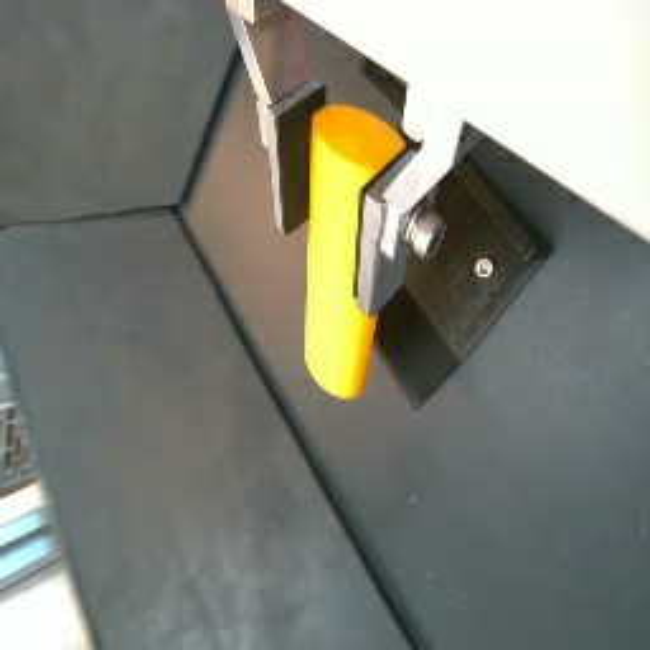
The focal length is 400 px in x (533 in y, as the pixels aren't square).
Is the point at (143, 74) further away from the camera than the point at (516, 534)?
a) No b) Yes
b
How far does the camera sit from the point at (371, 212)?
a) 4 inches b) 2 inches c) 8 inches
a
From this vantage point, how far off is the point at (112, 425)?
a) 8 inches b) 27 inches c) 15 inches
c
